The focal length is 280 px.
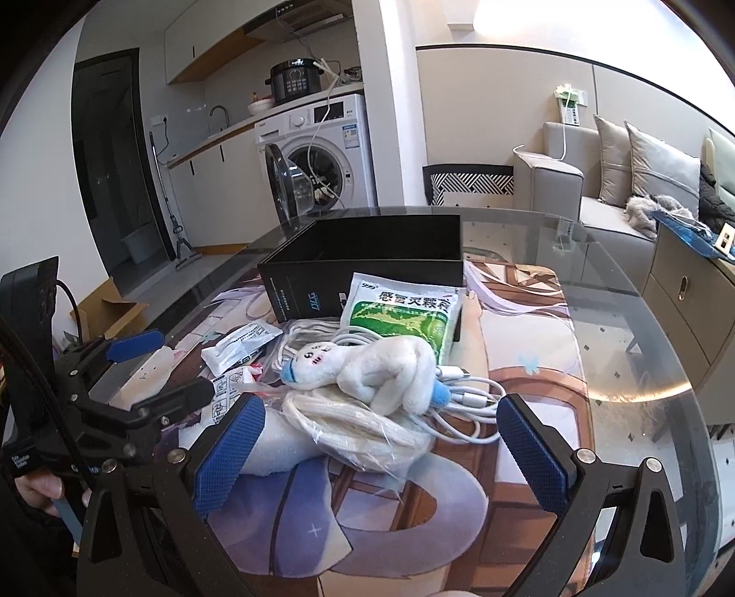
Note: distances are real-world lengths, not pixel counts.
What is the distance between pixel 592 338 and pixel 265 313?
0.346 metres

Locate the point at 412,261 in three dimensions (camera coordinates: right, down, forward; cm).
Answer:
(2.2, -4.0, 20.0)

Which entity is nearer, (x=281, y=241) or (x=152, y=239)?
(x=281, y=241)

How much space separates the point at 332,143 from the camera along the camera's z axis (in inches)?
42.32

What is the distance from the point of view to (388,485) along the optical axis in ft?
0.463

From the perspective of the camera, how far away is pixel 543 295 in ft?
0.884

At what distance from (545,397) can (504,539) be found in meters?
0.105

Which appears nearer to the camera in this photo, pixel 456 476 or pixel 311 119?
pixel 456 476

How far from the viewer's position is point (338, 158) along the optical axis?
1.118 meters

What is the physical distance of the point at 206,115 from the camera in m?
1.658

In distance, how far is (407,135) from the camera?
1.118 metres

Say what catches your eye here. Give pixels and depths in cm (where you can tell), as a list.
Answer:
- white plush roll [275,441]: 13.8 cm
- white plush toy [368,368]: 14.0 cm
- open black box [368,257]
- green-and-white sachet [404,317]: 18.9 cm
- round glass table [643,368]
- white packet [238,345]: 23.8 cm

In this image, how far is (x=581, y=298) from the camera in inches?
10.27

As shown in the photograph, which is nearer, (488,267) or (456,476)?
(456,476)

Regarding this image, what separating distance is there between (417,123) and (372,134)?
397 mm

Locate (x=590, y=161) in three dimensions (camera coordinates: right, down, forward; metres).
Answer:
(1.099, -0.822, 0.999)

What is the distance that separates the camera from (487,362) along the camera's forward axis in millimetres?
208

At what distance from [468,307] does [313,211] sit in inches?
48.68
